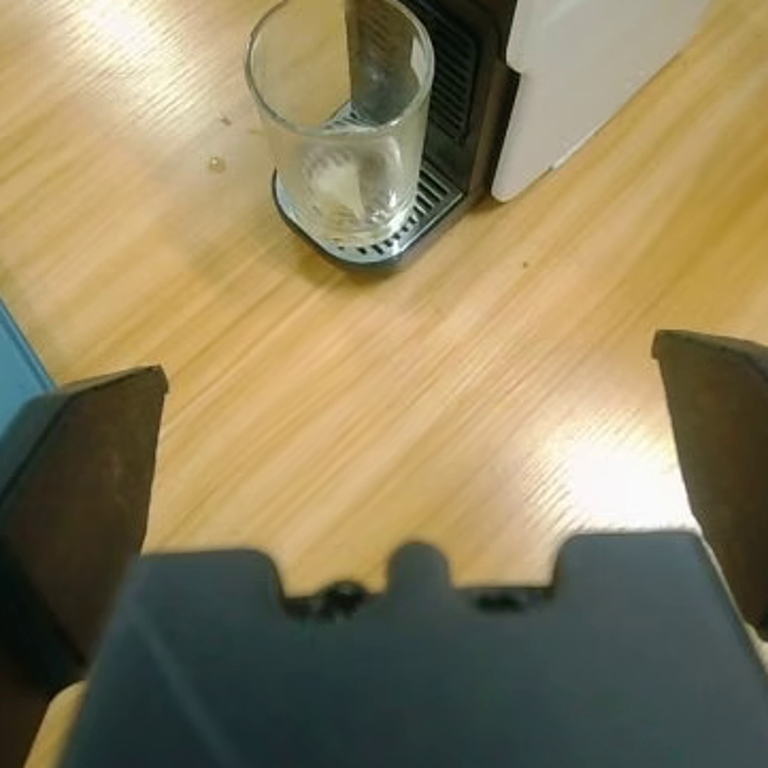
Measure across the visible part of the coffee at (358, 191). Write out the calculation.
Real span ≈ 4.9 cm
Opposite edges: (308, 195), (414, 188)
Apparent span = sqrt((414 - 308)^2 + (195 - 188)^2) = 106 px
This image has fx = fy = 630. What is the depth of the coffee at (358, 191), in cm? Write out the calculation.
Distance = focal length * real span / apparent span = 630 * 4.9 / 106 = 29.1 cm
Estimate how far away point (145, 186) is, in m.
0.346
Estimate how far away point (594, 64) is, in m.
0.294
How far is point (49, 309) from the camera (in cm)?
32.5
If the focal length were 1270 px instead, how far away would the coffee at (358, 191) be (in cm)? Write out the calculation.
Distance = focal length * real span / apparent span = 1270 * 4.9 / 106 = 58.7 cm
